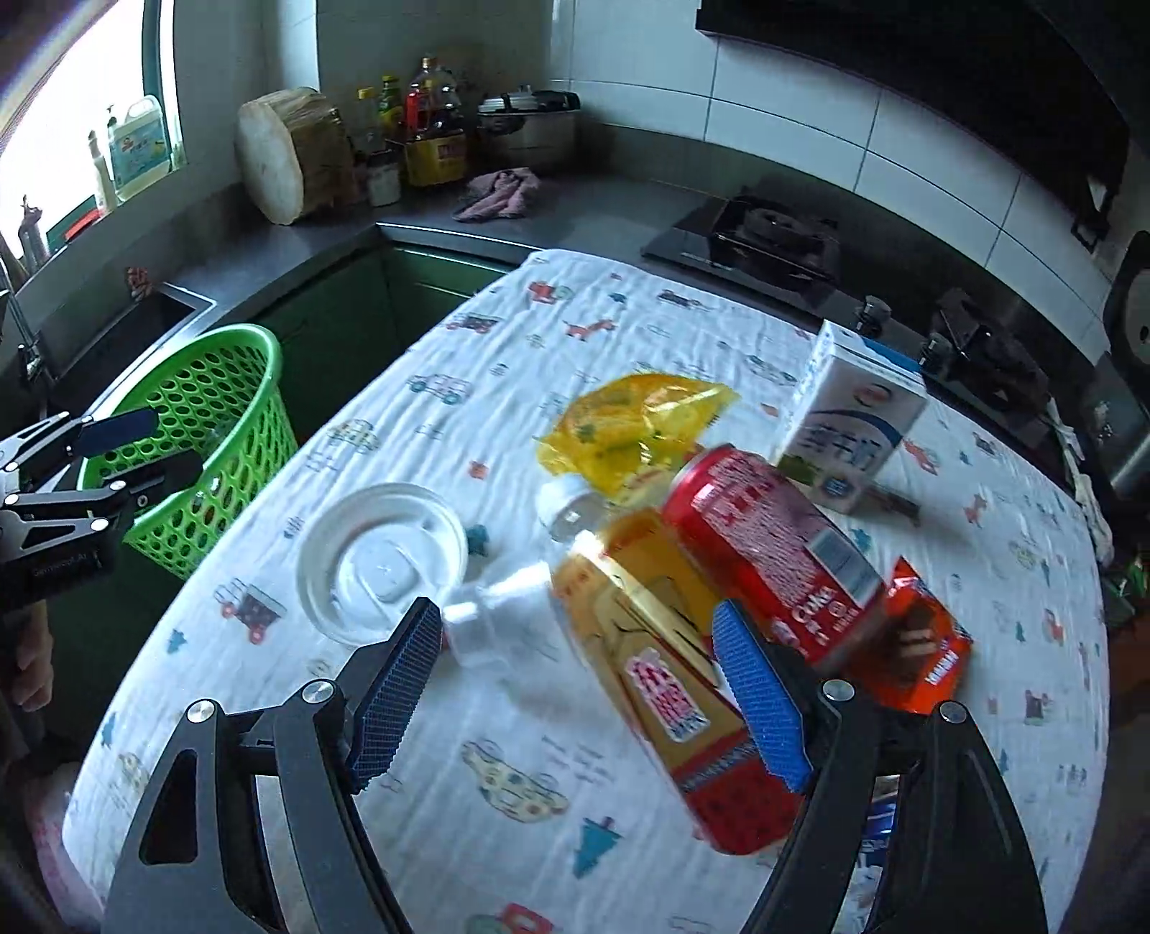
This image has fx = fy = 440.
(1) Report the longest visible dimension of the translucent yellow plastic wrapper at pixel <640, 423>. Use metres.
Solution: Around 0.112 m long.
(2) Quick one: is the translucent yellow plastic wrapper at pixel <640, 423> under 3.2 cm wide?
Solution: no
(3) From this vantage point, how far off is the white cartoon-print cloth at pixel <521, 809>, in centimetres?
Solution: 15.4 cm from the camera.
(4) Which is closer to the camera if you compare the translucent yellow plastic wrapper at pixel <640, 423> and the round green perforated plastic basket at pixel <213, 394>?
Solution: Pretty sure it's the translucent yellow plastic wrapper.
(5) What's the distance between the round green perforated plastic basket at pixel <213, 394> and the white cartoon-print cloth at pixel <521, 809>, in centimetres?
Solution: roughly 52.8 cm
